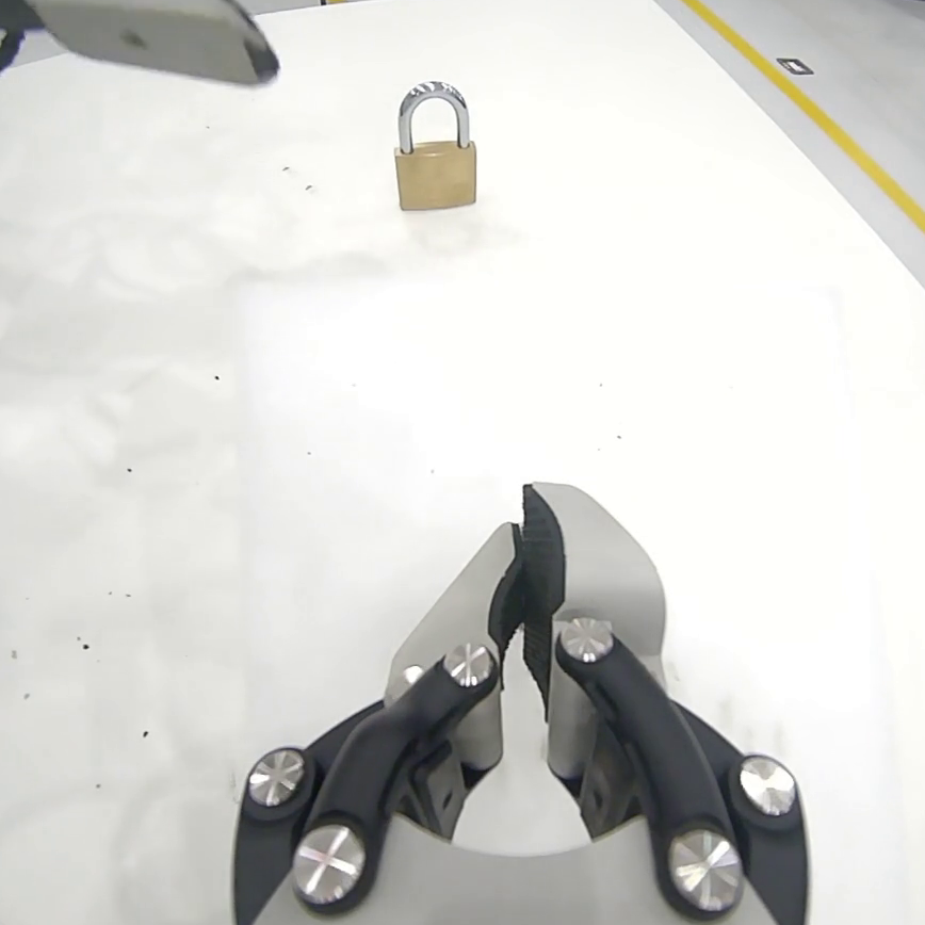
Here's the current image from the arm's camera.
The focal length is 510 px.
> If you measured from the camera, would the silver shackle near (435,88) or the brass padlock near (435,175) be closer?
the silver shackle
> Does the brass padlock near (435,175) fit in 2.4 inches of space side to side? Write 1 for yes and 0 for no.
1
